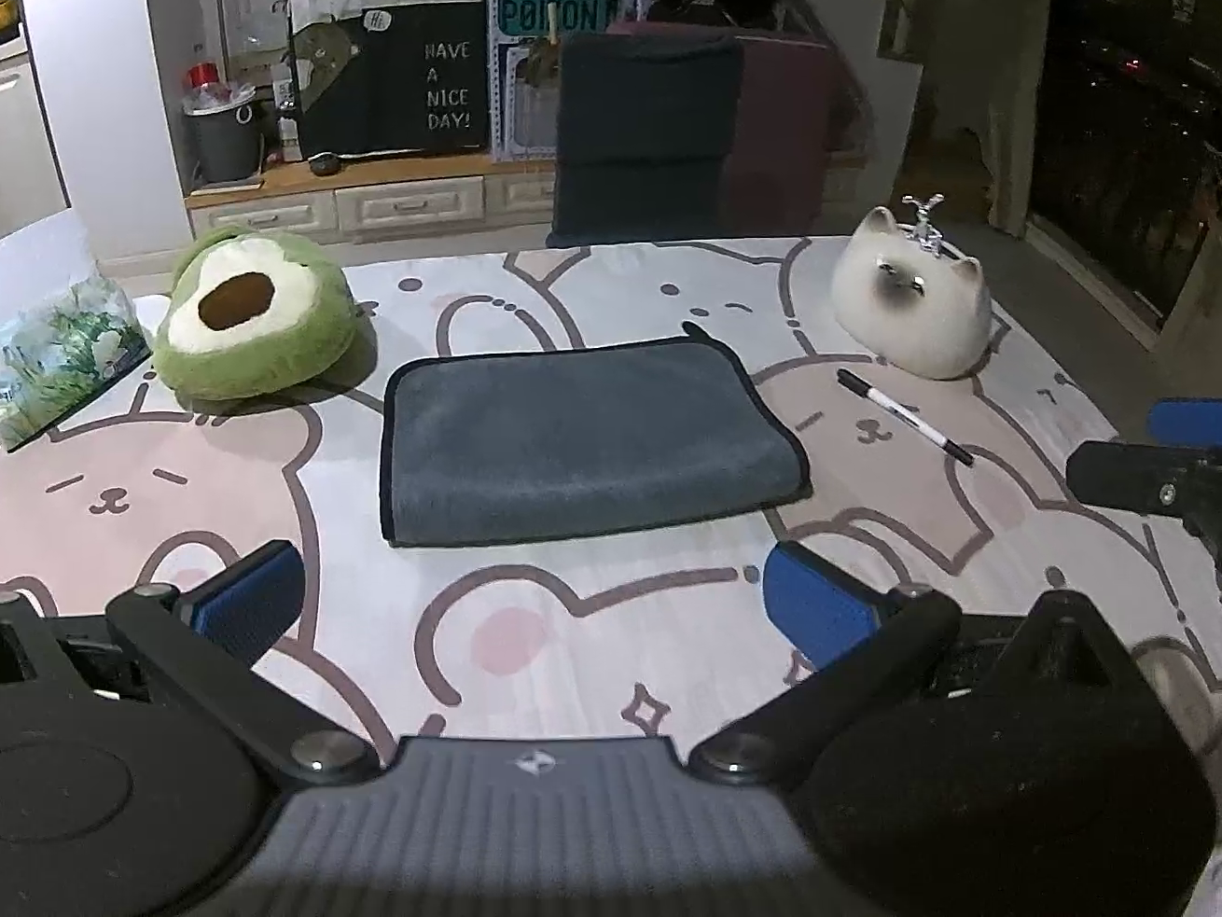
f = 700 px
Counting the green avocado plush and the white cat figurine, how many lie further left in the image than the white cat figurine: none or one?
one
A crop window is centered on the green avocado plush. To re-center it on the white cat figurine, which way should it slide, left or right?
right
